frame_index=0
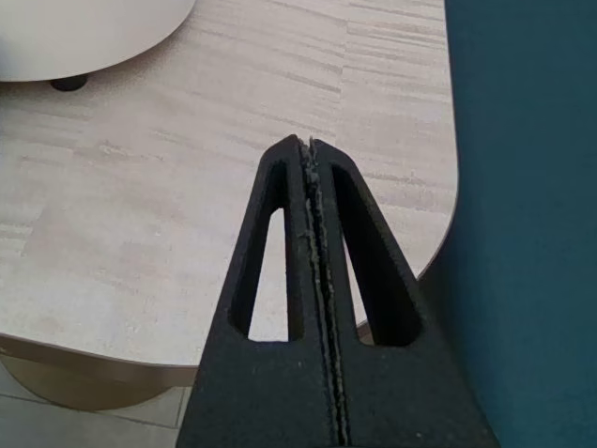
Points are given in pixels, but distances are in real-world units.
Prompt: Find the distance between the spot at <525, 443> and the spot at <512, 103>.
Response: ~438 millimeters

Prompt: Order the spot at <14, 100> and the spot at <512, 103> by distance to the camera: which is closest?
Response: the spot at <14, 100>

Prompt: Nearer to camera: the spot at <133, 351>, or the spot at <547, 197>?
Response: the spot at <133, 351>

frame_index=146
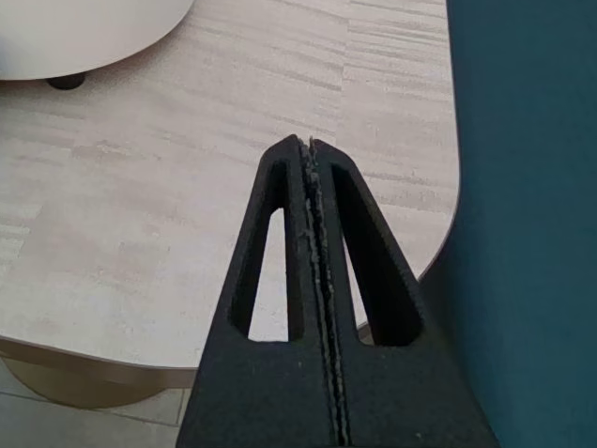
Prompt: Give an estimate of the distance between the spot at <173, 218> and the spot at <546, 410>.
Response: ~412 millimeters

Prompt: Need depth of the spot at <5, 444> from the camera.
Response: ~899 millimeters

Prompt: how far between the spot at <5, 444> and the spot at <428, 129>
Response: ~851 millimeters

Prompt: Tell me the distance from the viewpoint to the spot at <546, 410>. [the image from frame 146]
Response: ~545 millimeters

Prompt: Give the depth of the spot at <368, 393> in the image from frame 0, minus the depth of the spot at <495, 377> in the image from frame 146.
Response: -478 millimeters

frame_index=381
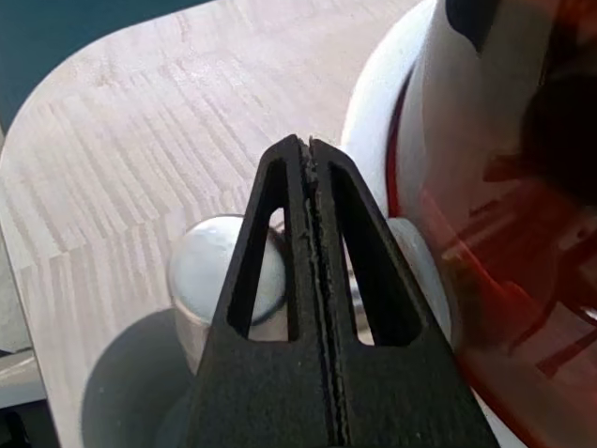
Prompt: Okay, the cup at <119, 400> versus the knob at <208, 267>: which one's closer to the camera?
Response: the knob

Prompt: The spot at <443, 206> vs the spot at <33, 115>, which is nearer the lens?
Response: the spot at <443, 206>

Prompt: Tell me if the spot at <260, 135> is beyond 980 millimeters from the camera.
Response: no

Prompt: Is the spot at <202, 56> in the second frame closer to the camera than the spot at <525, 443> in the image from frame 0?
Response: yes

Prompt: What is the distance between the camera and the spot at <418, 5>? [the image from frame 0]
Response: ~433 millimeters

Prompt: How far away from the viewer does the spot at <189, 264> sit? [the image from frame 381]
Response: ~113 millimeters

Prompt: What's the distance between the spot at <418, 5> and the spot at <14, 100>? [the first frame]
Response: ~285 millimeters

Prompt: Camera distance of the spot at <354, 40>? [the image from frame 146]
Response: ~387 millimeters

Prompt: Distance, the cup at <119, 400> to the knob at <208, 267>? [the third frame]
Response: ~148 millimeters

